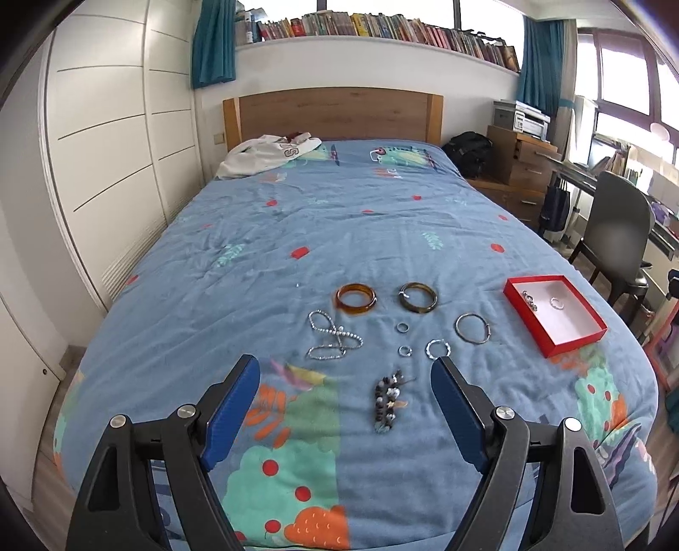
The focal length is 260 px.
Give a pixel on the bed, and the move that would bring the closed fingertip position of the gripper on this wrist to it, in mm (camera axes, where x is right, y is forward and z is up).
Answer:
(382, 237), offset (98, 537, 168)

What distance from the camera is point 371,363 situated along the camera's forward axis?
0.383 m

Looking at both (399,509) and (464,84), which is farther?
(464,84)

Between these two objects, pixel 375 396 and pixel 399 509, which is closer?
pixel 399 509

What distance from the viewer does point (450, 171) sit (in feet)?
4.365

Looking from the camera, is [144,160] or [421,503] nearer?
[421,503]

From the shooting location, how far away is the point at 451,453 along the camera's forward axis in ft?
0.882

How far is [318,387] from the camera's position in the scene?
0.353m

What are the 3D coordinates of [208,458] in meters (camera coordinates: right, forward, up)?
(-0.041, 0.058, -0.051)

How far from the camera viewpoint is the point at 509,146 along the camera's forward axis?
4.610ft

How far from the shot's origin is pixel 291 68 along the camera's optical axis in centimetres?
128.4

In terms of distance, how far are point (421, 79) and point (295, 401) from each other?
2.048m

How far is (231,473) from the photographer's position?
9.87 inches

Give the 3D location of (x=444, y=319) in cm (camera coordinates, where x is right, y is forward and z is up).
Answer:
(17.8, 44.3, -5.5)

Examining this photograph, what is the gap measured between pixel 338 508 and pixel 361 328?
0.931 ft

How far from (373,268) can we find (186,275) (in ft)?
1.479

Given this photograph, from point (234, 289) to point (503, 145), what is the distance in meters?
2.009

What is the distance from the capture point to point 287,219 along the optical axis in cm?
75.4
